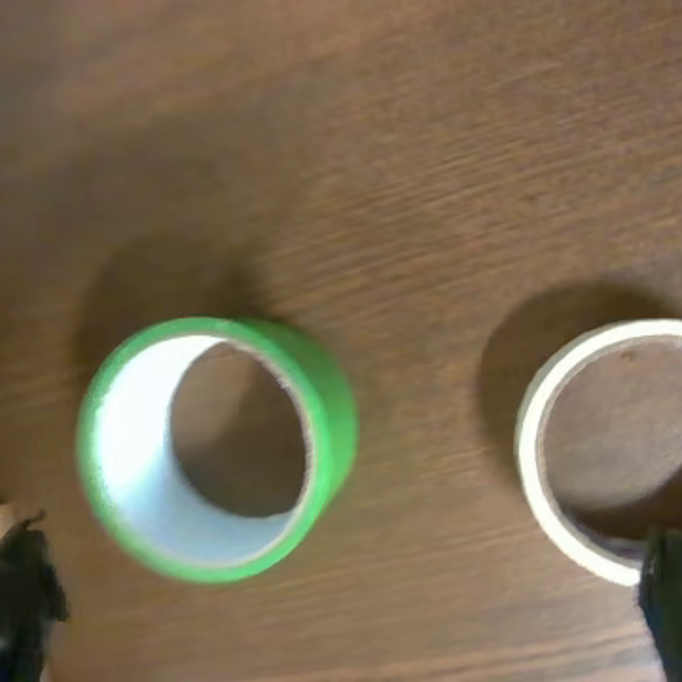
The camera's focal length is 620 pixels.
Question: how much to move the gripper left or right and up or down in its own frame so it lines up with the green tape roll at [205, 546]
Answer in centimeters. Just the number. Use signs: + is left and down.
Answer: 5.5, 9.0

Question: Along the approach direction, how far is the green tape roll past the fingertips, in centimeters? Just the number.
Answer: 9.9

